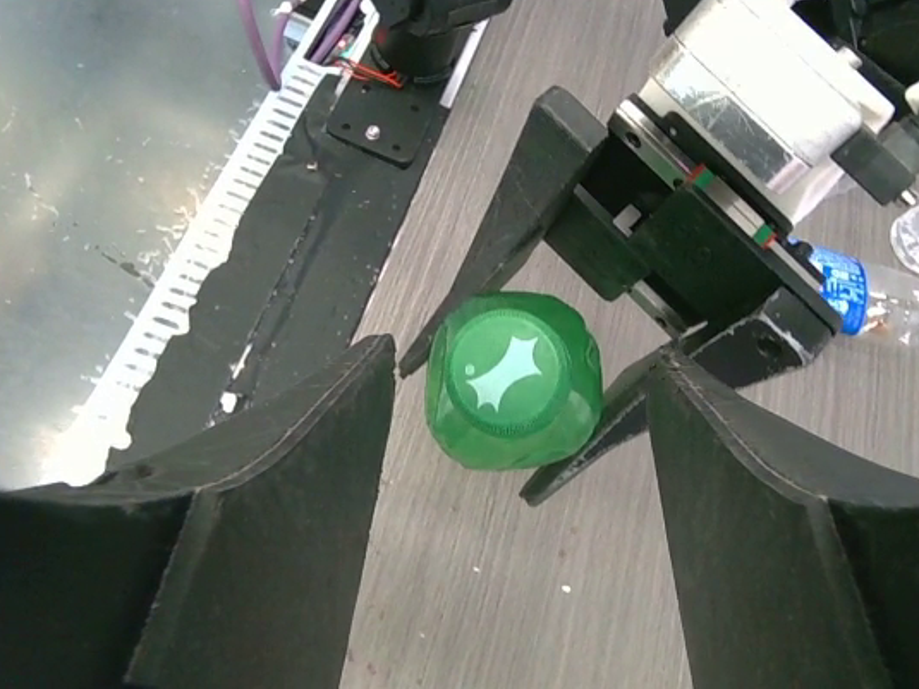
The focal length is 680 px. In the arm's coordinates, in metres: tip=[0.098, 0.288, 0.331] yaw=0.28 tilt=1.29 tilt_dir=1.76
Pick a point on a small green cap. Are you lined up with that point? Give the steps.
Small green cap: pixel (505, 363)
Going straight down, the gripper lands at: (507, 365)
Error right in the image ~ -0.001 m
Error up in the image ~ 0.000 m
Image right, in the arm's axes = (cos(yaw), sin(yaw)) = (cos(0.28), sin(0.28)) = (0.961, 0.276)
Image up, in the arm's axes = (-sin(yaw), cos(yaw)) = (-0.276, 0.961)
Move = error right * image right + error up * image up = -0.001 * (0.961, 0.276) + 0.000 * (-0.276, 0.961) = (-0.001, 0.000) m
Target = tip + move = (0.098, 0.288) + (-0.001, 0.000) = (0.097, 0.288) m
Distance to move = sqrt((-0.001)**2 + 0.000**2) = 0.001 m
Lined up (within 0.02 m)? 0.001 < 0.02, so yes
